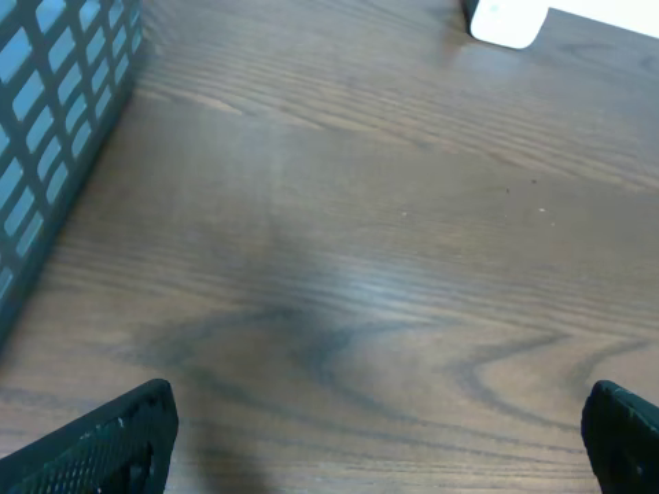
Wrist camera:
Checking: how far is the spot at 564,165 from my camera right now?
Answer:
45.3 centimeters.
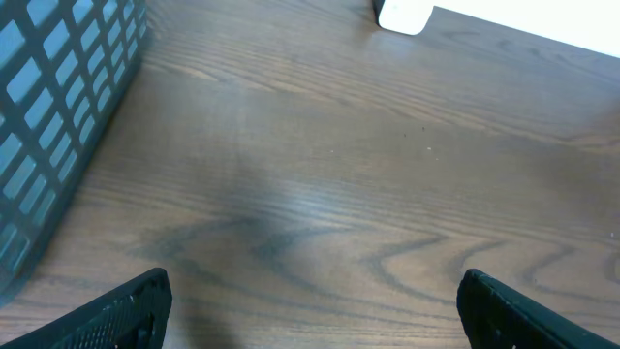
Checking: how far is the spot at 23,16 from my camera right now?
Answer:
16.0 centimeters.
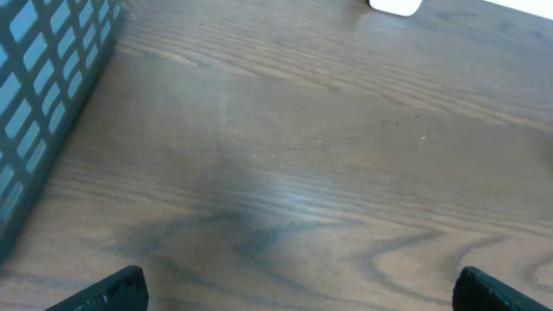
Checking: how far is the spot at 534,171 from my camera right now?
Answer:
43.6 centimeters.
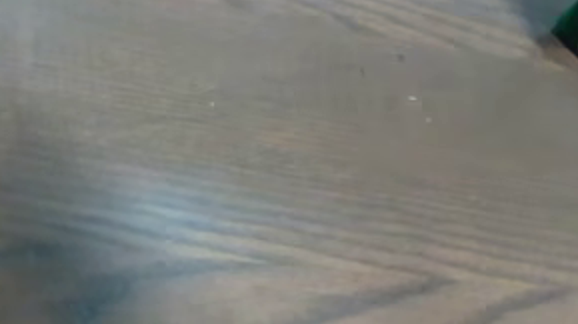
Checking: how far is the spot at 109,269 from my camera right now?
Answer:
30.6 centimeters.
